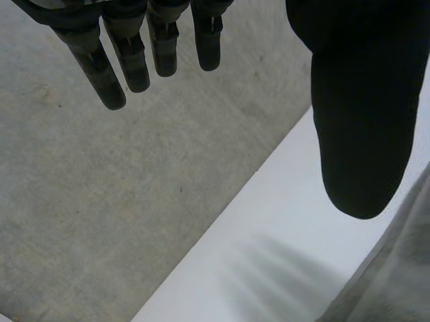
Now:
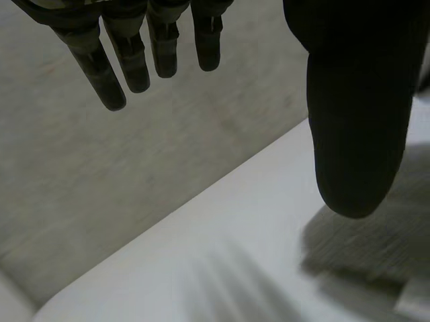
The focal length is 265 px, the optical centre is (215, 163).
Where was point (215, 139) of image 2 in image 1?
[239, 128]
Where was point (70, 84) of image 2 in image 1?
[70, 106]
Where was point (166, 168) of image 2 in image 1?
[195, 173]
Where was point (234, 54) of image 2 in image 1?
[236, 31]
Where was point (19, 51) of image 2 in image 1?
[6, 82]
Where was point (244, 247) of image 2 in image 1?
[338, 237]
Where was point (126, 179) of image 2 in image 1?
[156, 196]
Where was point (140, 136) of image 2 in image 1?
[159, 145]
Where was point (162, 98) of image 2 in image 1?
[173, 97]
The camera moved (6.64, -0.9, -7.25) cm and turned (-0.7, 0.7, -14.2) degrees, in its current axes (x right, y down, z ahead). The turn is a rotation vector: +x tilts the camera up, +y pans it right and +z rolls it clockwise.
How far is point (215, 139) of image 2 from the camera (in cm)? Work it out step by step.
Same point in image 1: (239, 128)
Lens distortion: small
Without the rotation = (239, 128) rotated by (0.7, -0.7, 14.2) degrees = (244, 131)
Parallax in x = 244 - 215 = 29 px
Pixels from centre = 244 - 215 = 29 px
Depth = (focal length * move right - pixels from centre * move ahead) / parallax = (265 * 6.64 - 29 * (-7.25)) / 29 = (1759.6 - (-210.25)) / 29 = 1969.85 / 29 = 67.9 cm
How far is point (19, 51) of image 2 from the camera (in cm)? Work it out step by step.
Same point in image 1: (6, 82)
Lens distortion: small
Without the rotation = (6, 82) rotated by (0.7, -0.7, 14.2) degrees = (27, 28)
Parallax in y = 28 - 51 = -23 px
Pixels from centre = 28 - 163 = -135 px
Depth = (focal length * move down - pixels from centre * move ahead) / parallax = (265 * (-0.9) - (-135) * (-7.25)) / (-23) = (-238.5 - 978.75) / (-23) = -1217.25 / (-23) = 52.9 cm
